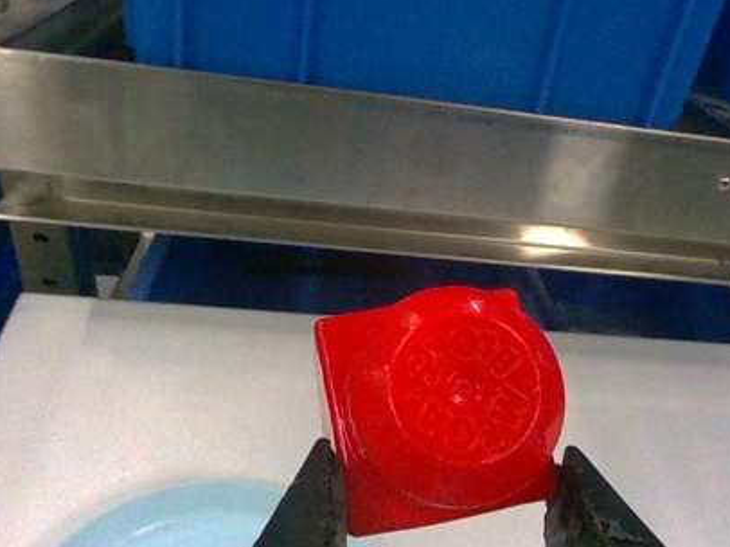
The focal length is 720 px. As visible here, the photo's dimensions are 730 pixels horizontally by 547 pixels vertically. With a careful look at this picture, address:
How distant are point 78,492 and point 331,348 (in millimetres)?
348

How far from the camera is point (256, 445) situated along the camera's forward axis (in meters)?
0.430

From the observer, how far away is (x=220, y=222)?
1.488 ft

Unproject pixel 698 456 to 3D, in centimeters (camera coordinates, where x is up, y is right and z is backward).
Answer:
(-12.5, 22.8, -47.8)

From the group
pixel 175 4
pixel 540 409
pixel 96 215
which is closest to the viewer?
pixel 540 409

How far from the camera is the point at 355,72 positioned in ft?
1.369

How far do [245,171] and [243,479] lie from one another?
183 mm

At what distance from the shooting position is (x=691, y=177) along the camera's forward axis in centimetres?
44.8

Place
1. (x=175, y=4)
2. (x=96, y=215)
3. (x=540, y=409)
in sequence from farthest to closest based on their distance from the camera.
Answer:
1. (x=96, y=215)
2. (x=175, y=4)
3. (x=540, y=409)

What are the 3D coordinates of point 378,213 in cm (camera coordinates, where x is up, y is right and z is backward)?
(3.8, 0.9, -45.1)

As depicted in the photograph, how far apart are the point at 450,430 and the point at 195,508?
13.13 inches

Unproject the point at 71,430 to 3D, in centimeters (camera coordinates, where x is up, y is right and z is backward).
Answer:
(-9.4, -17.4, -42.3)

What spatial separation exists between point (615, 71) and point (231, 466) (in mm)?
323

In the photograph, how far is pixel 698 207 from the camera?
0.460 metres

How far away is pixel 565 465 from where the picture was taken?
0.090 meters

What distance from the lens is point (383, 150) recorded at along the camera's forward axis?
1.403 feet

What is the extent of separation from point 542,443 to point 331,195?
14.23 inches

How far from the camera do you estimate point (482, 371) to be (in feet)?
0.312

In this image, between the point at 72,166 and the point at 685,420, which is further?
the point at 685,420

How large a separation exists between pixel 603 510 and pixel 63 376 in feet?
1.427

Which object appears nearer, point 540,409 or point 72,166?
point 540,409

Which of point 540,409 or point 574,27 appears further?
point 574,27

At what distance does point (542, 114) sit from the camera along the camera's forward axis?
1.387ft
